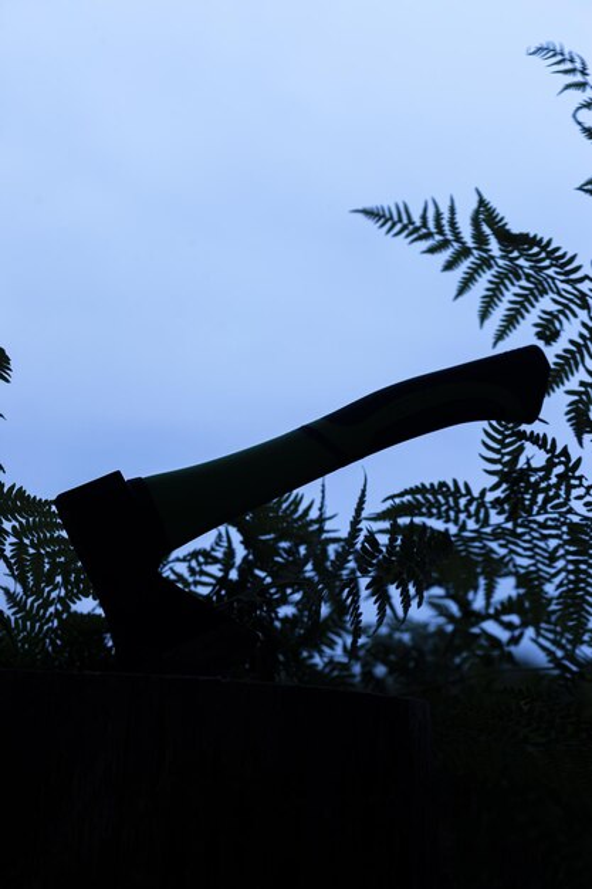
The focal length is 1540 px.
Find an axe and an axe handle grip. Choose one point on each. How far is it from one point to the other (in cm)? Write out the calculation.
Axe: at (243, 486), depth ~ 107.0 cm
Axe handle grip: at (349, 439), depth ~ 108.1 cm
Gap across the image ~ 8.1 cm
Depth gap = 108.1 - 107.0 = 1.1 cm
Total distance = sqrt(gap across the image**2 + depth gap**2) = sqrt(8.1**2 + 1.1**2) = 8.2 cm
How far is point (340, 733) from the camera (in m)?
0.966
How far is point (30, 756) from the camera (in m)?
0.915
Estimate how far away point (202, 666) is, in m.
1.064
